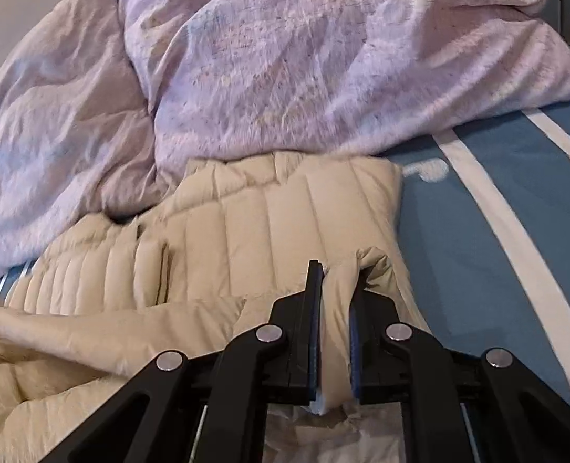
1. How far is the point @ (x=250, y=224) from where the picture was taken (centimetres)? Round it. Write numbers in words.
Twenty-nine centimetres.
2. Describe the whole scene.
A black gripper with visible screws pinches a piece of cream cloth in the foreground. Behind the cloth is a bunched-up lilac fabric, and a dark blue surface with pale stripes shows on the right.
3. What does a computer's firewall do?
It monitors network traffic and blocks connections that aren't allowed.
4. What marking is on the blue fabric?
White or pale stripes
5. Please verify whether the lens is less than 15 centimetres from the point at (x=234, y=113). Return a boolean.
False
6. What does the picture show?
A black gripper is holding a fold of cream fabric, with crumpled lilac fabric behind it.
